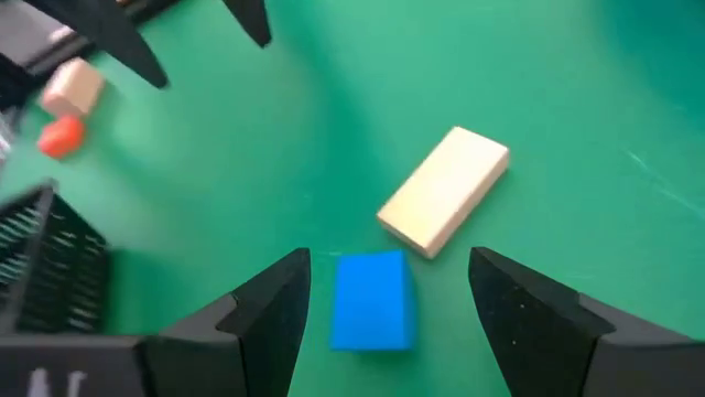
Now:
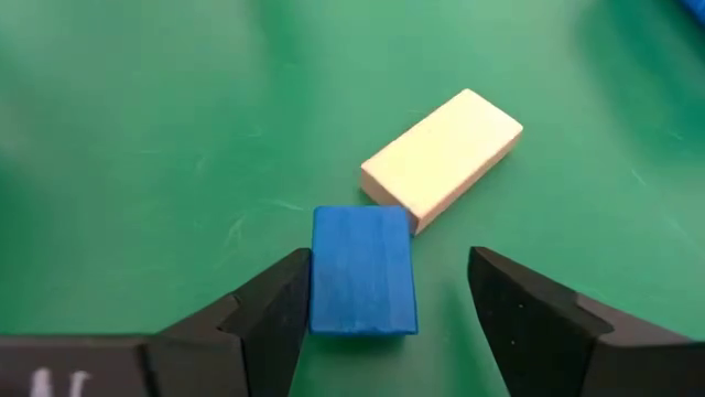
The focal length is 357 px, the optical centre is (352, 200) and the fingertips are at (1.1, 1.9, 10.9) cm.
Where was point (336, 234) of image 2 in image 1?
[352, 277]
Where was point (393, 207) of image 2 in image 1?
[393, 251]
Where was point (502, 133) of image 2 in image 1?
[489, 159]
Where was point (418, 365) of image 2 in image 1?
[439, 367]
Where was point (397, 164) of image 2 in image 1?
[403, 207]
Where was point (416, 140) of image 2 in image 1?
[417, 183]
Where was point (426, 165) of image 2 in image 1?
[427, 203]
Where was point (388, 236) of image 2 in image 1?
[388, 275]
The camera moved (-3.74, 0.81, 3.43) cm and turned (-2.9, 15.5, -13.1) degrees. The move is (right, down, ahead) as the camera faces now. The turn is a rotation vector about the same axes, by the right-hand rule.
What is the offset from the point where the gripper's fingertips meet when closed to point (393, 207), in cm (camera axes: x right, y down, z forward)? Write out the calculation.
In image 1: (393, 251)
Lens distortion: small
Without the rotation = (393, 251) rotated by (2.9, -15.5, 13.1) degrees = (286, 230)
Disparity in x = 286 − 393 = -107 px
Pixels from centre = 286 − 352 = -66 px
Depth = (focal length × move right − pixels from centre × move ahead) ÷ disparity = (357 × (-3.74) − (-66) × 3.43) ÷ (-107) = (-1335.18 − (-226.38)) ÷ (-107) = -1108.8 ÷ (-107) = 10.4 cm
Right of the camera = (x − centre x) × depth ÷ focal length = (393 − 352) × 10.4 ÷ 357 = 1.2 cm
Down from the camera = (y − centre y) × depth ÷ focal length = (207 − 200) × 10.4 ÷ 357 = 0.2 cm
From the fingertips = (right, down, depth) − fingertips = (1.2, 0.2, 10.4) − (1.1, 1.9, 10.9) = (0.1, -1.7, -0.5) cm
Would closing now pinch that exact spot? maybe
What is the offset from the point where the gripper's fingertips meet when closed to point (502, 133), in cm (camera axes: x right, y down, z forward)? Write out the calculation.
In image 1: (489, 159)
Lens distortion: small
Without the rotation = (489, 159) rotated by (2.9, -15.5, 13.1) degrees = (395, 164)
Disparity in x = 395 − 502 = -107 px
Pixels from centre = 395 − 352 = 43 px
Depth = (focal length × move right − pixels from centre × move ahead) ÷ disparity = (357 × (-3.74) − 43 × 3.43) ÷ (-107) = (-1335.18 − 147.49) ÷ (-107) = -1482.67 ÷ (-107) = 13.9 cm
Right of the camera = (x − centre x) × depth ÷ focal length = (502 − 352) × 13.9 ÷ 357 = 5.8 cm
Down from the camera = (y − centre y) × depth ÷ focal length = (133 − 200) × 13.9 ÷ 357 = -2.6 cm
From the fingertips = (right, down, depth) − fingertips = (5.8, -2.6, 13.9) − (1.1, 1.9, 10.9) = (4.7, -4.5, 3.0) cm
Would closing now pinch that exact spot? no
